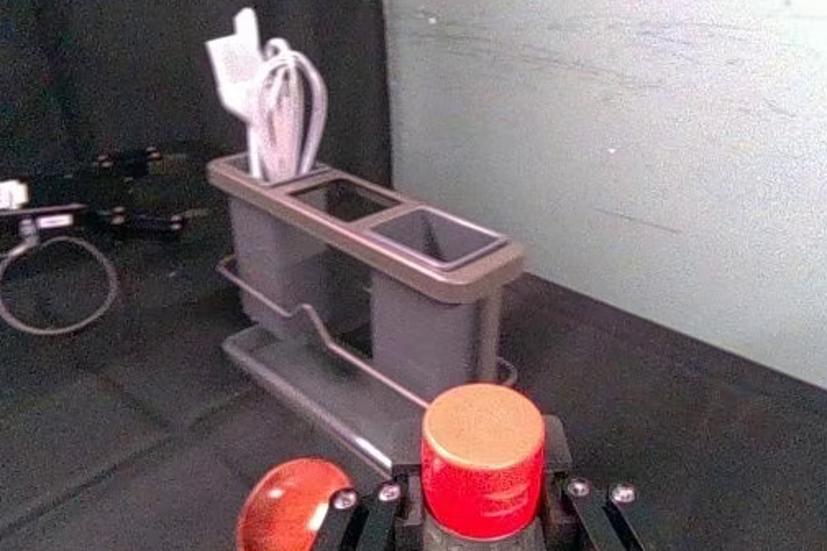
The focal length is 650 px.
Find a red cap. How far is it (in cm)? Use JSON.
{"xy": [483, 461], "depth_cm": 11.9}
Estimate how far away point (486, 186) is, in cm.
103.8
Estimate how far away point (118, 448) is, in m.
0.417
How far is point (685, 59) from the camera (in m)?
0.776
